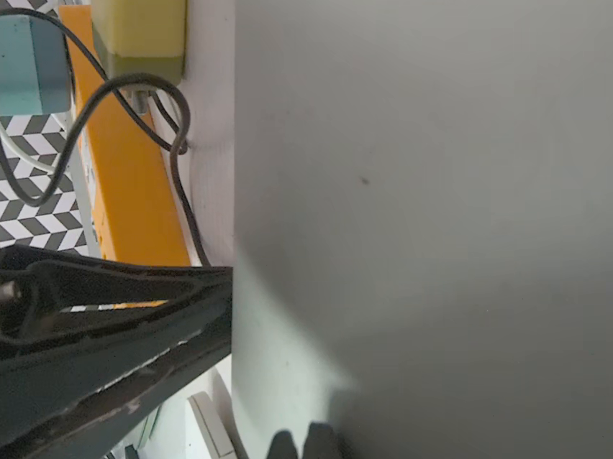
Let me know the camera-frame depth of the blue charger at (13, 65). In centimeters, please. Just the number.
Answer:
21.1
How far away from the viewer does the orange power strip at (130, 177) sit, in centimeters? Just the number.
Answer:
21.1
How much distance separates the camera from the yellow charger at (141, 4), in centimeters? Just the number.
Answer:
14.9
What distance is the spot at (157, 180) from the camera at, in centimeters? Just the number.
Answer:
21.3
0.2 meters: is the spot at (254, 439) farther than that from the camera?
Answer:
no
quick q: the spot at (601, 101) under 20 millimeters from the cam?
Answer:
no
